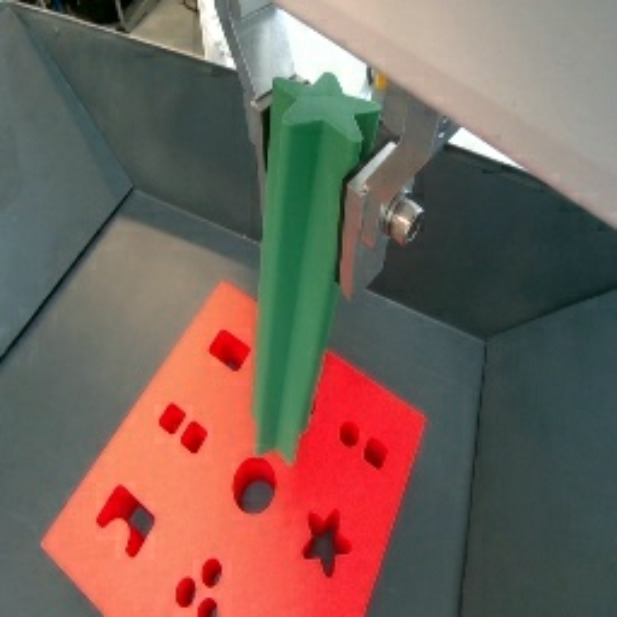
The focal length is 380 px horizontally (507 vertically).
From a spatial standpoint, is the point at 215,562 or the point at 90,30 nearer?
the point at 215,562

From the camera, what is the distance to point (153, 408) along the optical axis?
1.100 ft

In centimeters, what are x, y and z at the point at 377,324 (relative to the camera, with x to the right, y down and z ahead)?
(8.9, 1.4, 44.5)

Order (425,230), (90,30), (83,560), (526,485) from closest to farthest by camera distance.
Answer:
1. (83,560)
2. (526,485)
3. (425,230)
4. (90,30)

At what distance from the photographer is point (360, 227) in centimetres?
11.7

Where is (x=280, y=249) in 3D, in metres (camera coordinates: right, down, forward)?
(-0.008, -0.016, 0.140)

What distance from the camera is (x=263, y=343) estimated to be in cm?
17.1

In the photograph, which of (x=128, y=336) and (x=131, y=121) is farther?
(x=131, y=121)

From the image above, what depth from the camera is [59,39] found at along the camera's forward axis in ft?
1.515

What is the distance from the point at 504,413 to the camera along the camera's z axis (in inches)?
14.64

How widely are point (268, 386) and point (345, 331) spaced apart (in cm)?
26.3

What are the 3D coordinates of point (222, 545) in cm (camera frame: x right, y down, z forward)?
(-6.0, 13.7, 28.8)

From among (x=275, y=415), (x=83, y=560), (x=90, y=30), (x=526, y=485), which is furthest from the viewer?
(x=90, y=30)

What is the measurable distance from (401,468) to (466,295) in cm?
18.1

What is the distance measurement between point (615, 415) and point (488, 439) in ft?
0.340

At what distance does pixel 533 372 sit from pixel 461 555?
15.2cm

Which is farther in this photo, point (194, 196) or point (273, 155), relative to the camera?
point (194, 196)

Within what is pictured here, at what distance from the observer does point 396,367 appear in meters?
0.420

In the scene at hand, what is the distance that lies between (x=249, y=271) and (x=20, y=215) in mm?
268

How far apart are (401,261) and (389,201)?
335 millimetres

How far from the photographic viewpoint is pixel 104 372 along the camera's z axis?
405mm

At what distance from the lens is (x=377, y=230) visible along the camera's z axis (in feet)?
0.378

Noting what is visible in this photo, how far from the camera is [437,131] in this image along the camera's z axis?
9.5 cm
